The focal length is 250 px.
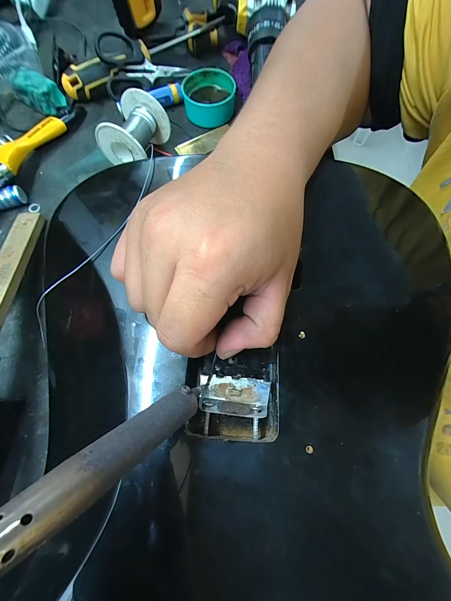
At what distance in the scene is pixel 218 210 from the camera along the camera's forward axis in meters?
0.113

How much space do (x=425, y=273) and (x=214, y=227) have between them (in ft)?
0.863

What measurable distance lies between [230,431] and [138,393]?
63 millimetres

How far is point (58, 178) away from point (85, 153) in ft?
0.142

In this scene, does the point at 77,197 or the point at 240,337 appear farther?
the point at 77,197

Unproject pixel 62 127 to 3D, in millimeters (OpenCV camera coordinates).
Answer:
(-182, -193, 283)

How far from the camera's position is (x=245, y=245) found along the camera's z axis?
0.109 metres

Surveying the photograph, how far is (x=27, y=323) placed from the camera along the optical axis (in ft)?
0.721

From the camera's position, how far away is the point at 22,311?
0.729ft

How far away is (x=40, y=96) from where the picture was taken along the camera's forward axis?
286 mm

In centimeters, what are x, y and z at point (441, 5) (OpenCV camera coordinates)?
(15.8, -21.6, 18.6)

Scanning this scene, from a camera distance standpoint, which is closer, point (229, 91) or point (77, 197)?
point (77, 197)

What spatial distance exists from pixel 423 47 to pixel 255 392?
298mm

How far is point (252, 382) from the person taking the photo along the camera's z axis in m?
0.162

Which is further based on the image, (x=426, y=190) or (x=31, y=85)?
(x=31, y=85)

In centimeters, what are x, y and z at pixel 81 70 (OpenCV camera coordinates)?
(-16.4, -26.4, 29.0)

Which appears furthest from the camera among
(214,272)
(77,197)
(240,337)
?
(77,197)

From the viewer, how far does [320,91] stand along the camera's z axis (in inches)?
7.05

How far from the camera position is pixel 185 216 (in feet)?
0.367

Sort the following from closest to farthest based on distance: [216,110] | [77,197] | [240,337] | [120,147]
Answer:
1. [240,337]
2. [77,197]
3. [120,147]
4. [216,110]

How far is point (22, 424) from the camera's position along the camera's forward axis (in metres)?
0.193

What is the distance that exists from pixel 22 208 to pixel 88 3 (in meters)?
0.398

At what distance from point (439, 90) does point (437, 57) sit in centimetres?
2.3
